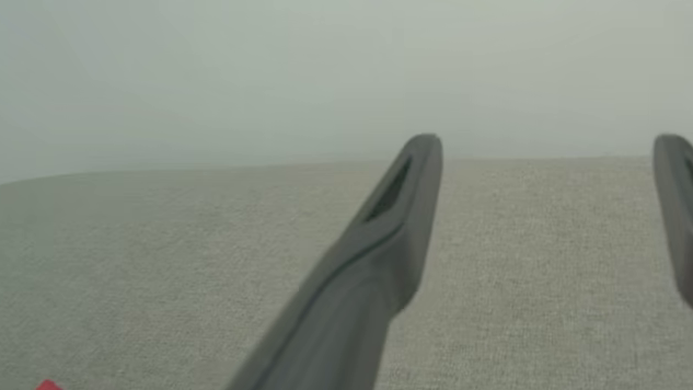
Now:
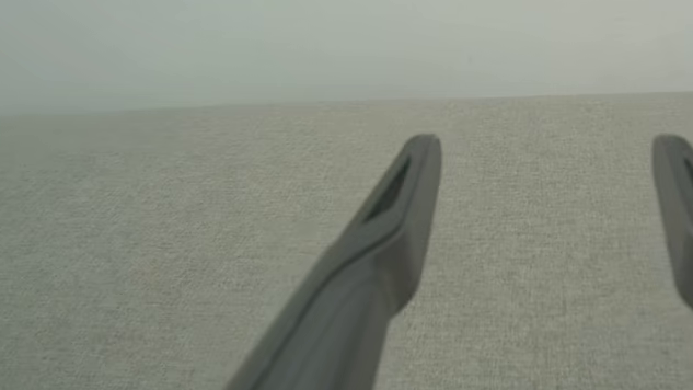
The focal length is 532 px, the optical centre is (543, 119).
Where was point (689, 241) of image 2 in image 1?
on the gripper
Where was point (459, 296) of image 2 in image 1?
[543, 348]
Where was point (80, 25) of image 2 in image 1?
[195, 89]
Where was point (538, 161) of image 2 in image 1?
[605, 223]
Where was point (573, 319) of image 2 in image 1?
[644, 372]
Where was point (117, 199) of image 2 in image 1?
[245, 252]
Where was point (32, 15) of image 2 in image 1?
[154, 81]
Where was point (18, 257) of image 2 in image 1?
[168, 302]
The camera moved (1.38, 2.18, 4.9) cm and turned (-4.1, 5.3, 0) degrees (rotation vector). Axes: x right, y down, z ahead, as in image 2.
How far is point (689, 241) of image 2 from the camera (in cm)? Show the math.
Same point in image 1: it moves with the camera, so can't triangulate
Estimated depth ≈ 8.3 cm
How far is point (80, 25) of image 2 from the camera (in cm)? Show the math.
Same point in image 1: (195, 89)
Lens distortion: too large to triangulate
Estimated depth ≈ 61.3 cm
